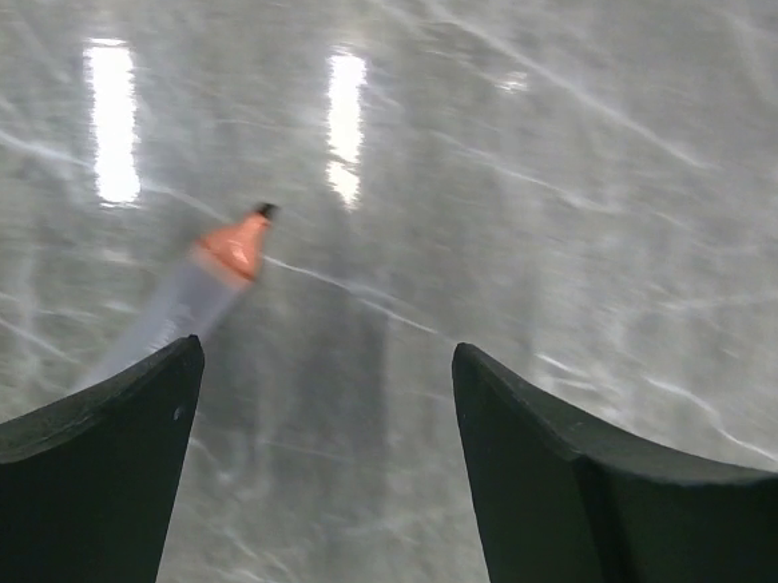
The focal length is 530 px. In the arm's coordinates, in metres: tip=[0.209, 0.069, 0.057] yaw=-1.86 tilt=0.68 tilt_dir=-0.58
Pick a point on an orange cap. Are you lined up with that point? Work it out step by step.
Orange cap: at (233, 246)
Where the gripper would land if lowered straight down: (302, 306)
Offset right in the picture ≈ -0.025 m
Offset up in the picture ≈ 0.025 m
Picture right, in the arm's axes = (cos(yaw), sin(yaw)) = (cos(-1.86), sin(-1.86)) = (-0.285, -0.958)
Picture up, in the arm's axes = (-sin(yaw), cos(yaw)) = (0.958, -0.285)
Move = offset right × picture right + offset up × picture up = -0.025 × (-0.285, -0.958) + 0.025 × (0.958, -0.285) = (0.031, 0.017) m
Target = tip + move = (0.209, 0.069) + (0.031, 0.017) = (0.240, 0.086) m
Distance to move = √(0.031² + 0.017²) = 0.035 m
Lined up (within 0.02 m)? 0.035 ≥ 0.02, so no
